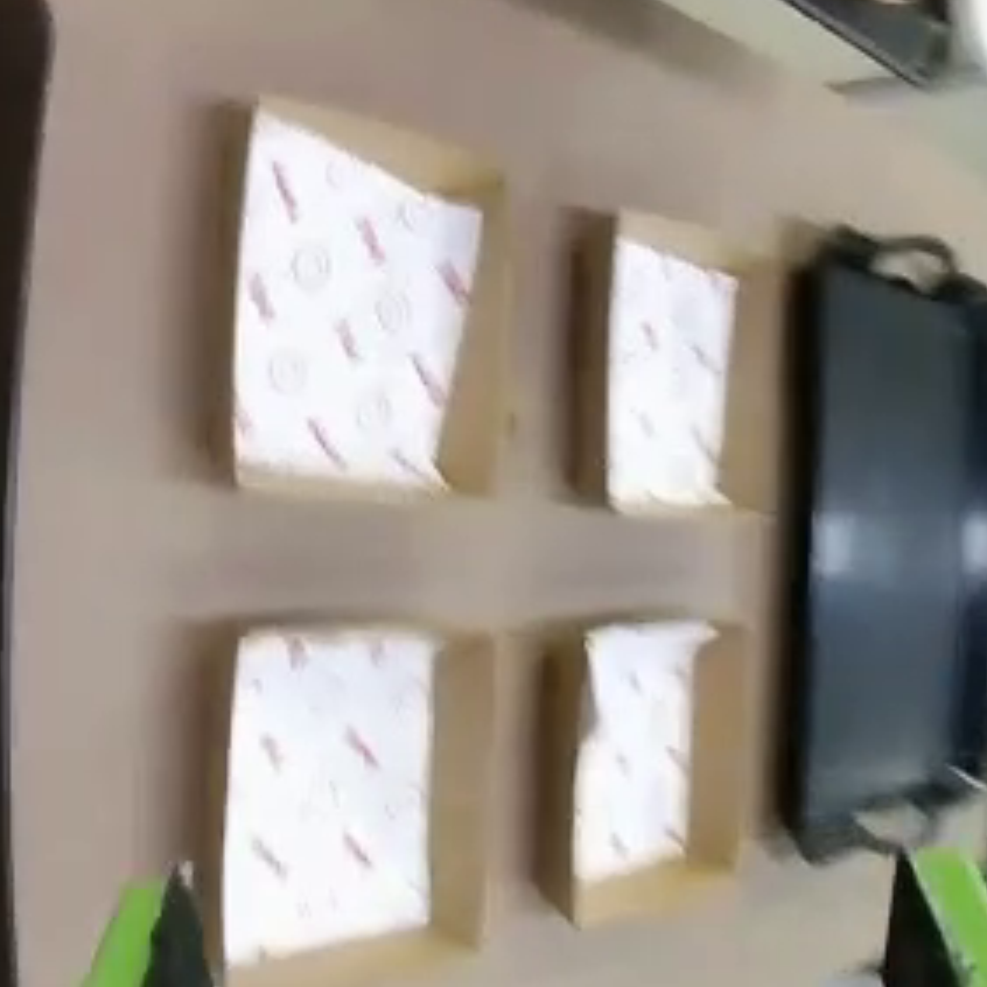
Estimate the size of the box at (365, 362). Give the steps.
Physical span ≈ 15.5 cm
Endpoints: (363, 495), (370, 121)
Span in pixels = √((370 − 363)² + (495 − 121)²) = 374 px
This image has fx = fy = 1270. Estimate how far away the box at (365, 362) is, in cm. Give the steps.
Distance = focal length × physical span ÷ span in pixels = 1270 × 15.5 ÷ 374 = 52.6 cm
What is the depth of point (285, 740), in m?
0.489
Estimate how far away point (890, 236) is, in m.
0.842
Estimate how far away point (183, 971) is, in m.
0.120
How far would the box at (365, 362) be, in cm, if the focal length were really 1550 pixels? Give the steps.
Distance = focal length × physical span ÷ span in pixels = 1550 × 15.5 ÷ 374 = 64.2 cm
